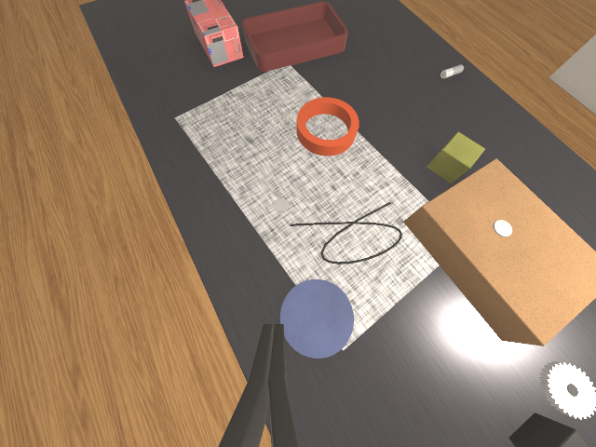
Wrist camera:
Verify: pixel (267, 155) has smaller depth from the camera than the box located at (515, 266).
No.
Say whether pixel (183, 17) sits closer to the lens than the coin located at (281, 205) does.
No.
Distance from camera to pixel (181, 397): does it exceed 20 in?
Yes.
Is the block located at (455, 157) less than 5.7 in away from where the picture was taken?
No.
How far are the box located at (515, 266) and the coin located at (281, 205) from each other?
Around 29.9 cm.
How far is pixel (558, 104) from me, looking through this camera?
Around 170.8 cm.
